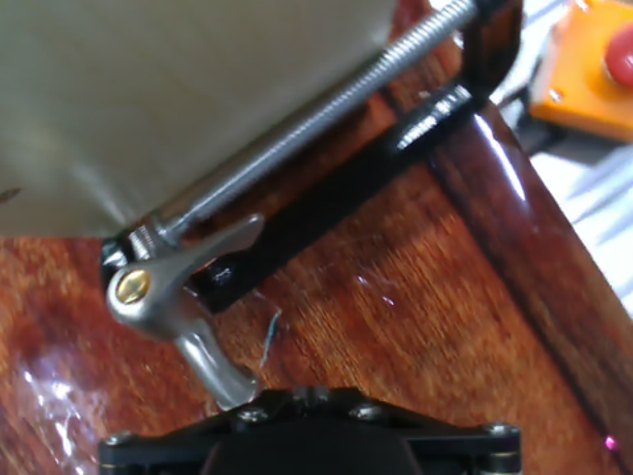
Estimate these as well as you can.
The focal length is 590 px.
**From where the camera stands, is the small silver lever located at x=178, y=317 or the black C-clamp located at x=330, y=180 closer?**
The small silver lever

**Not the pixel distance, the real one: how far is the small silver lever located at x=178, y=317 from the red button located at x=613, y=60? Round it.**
0.28 m

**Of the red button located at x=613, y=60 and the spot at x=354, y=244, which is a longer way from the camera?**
The spot at x=354, y=244

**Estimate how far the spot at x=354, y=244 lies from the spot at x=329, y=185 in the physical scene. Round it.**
0.06 m

